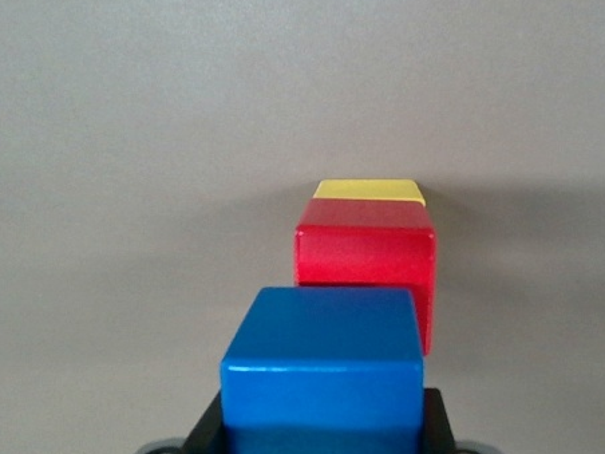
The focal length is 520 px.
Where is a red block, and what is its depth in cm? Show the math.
Position in the image: (354, 243)
Edge pixels: (295, 272), (434, 277)
Apparent size = √((434 − 295)² + (277 − 272)²) = 139 px
Actual size ≈ 4.8 cm
Distance = focal length × actual size ÷ apparent size = 520 × 4.8 ÷ 139 = 18.0 cm
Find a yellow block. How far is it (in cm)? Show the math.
Position in the image: (332, 189)
Edge pixels: (318, 185), (421, 193)
Apparent size = √((421 − 318)² + (193 − 185)²) = 103 px
Actual size ≈ 5.2 cm
Distance = focal length × actual size ÷ apparent size = 520 × 5.2 ÷ 103 = 26.3 cm
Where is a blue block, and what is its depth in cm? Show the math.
Position in the image: (324, 360)
Edge pixels: (222, 405), (422, 405)
Apparent size = 422 − 222 = 200 px
Actual size ≈ 4.9 cm
Distance = focal length × actual size ÷ apparent size = 520 × 4.9 ÷ 200 = 12.7 cm
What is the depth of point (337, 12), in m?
0.25
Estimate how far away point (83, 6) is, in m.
0.25
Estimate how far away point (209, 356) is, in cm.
29.8
